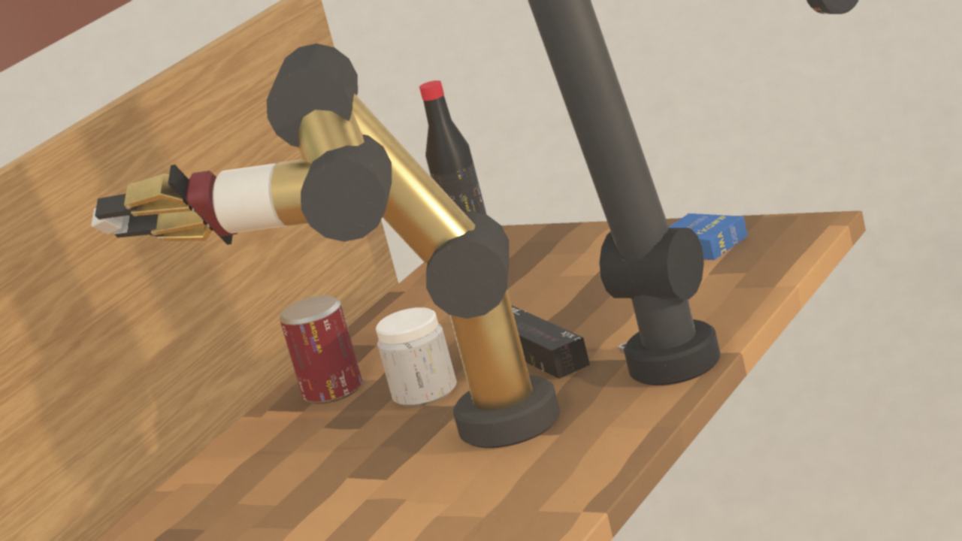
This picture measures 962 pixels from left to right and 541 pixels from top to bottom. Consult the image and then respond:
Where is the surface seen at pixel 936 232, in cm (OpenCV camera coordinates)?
(94.3, -7.9, 463.3)

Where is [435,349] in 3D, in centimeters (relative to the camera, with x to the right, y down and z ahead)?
(-5.1, 8.9, 253.0)

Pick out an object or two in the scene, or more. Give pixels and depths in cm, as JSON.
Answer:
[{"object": "bottle", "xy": [449, 152], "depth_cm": 293.6}]

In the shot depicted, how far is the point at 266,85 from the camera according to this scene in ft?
9.66

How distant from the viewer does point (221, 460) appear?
8.339 ft

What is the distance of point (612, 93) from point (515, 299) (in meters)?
0.53

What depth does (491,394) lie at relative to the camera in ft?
7.85

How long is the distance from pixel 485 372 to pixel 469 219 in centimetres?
16.5

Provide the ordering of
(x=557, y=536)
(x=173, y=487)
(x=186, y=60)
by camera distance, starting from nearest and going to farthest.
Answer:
1. (x=557, y=536)
2. (x=173, y=487)
3. (x=186, y=60)

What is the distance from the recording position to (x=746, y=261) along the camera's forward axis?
2.72 m

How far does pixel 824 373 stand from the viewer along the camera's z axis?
162.52 inches

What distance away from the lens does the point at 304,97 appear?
7.436 ft

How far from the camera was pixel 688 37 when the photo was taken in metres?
6.45

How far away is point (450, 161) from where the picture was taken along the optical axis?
2939 millimetres

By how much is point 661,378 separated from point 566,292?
356mm

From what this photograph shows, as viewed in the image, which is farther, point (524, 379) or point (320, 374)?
point (320, 374)

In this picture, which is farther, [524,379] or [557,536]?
[524,379]
